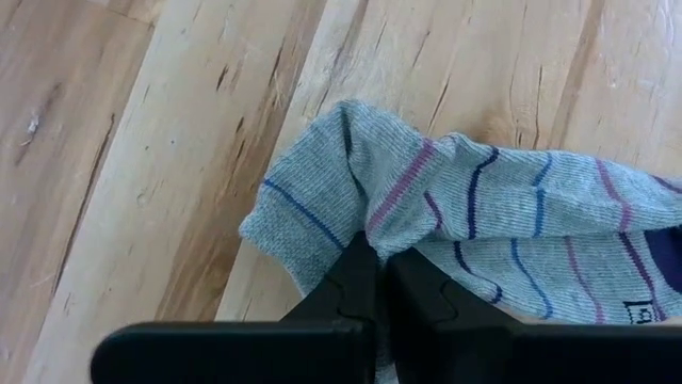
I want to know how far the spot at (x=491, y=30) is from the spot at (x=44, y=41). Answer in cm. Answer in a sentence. Between the spot at (x=491, y=30) and the spot at (x=44, y=41), the distance is 12.4 cm.
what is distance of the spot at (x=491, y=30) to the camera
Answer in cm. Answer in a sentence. Measured from the camera, the spot at (x=491, y=30) is 10.7 cm away.
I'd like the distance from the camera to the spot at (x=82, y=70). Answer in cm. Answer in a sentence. The spot at (x=82, y=70) appears at a camera distance of 8.8 cm.
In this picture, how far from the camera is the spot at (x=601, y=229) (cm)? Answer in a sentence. The camera sees the spot at (x=601, y=229) at a depth of 10.2 cm.
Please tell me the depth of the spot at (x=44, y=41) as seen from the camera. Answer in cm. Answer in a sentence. Seen from the camera, the spot at (x=44, y=41) lies at a depth of 8.6 cm.
